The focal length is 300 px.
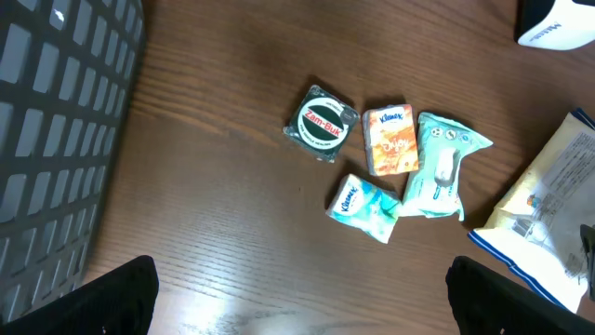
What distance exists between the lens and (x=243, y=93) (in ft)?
1.114

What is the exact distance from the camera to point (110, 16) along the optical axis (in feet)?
0.713

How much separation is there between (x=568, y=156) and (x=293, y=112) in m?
0.335

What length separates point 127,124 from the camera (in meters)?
0.323

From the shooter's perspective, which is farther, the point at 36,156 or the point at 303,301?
the point at 303,301

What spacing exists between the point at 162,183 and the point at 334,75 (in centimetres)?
22.9

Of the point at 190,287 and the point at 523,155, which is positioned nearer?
the point at 190,287

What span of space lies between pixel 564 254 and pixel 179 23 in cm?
51.1

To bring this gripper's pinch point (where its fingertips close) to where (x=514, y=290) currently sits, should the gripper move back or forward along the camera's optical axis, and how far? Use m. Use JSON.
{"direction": "back", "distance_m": 0.024}

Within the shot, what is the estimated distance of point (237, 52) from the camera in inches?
13.33

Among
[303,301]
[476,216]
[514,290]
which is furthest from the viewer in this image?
[476,216]

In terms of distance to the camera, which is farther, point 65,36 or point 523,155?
point 523,155

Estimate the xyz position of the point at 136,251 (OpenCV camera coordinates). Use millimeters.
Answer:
(-177, 91, 325)

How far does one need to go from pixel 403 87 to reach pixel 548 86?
202mm

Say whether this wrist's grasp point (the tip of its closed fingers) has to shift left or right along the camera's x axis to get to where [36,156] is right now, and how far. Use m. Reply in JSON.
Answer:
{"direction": "left", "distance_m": 0.152}

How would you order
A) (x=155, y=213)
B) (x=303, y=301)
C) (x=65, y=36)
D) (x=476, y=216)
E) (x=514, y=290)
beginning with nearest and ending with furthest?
(x=514, y=290) → (x=65, y=36) → (x=155, y=213) → (x=303, y=301) → (x=476, y=216)

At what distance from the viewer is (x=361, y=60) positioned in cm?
35.8

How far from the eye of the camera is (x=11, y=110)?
147 mm

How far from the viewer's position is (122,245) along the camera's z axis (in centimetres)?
32.3

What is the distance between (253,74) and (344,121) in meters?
0.116

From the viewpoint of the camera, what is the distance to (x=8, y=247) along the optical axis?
6.71 inches

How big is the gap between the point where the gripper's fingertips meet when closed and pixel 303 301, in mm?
284

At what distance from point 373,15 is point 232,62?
0.579 ft

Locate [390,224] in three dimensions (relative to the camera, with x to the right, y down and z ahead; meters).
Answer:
(0.099, 0.062, 0.330)

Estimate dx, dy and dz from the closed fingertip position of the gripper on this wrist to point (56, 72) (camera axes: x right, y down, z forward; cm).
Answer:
(-13.9, -8.9, 7.6)

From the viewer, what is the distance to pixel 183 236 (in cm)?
33.2

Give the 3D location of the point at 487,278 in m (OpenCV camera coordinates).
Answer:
(0.048, 0.028, 0.077)
